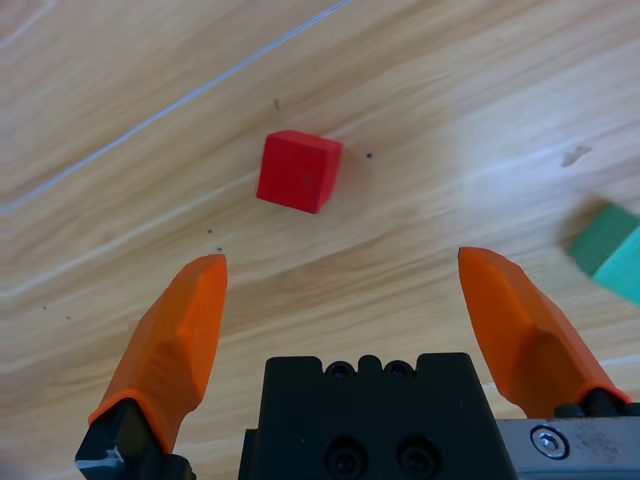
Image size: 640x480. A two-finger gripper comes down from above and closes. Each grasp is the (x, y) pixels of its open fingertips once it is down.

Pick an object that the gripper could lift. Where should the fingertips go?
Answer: [[261, 155], [350, 179]]

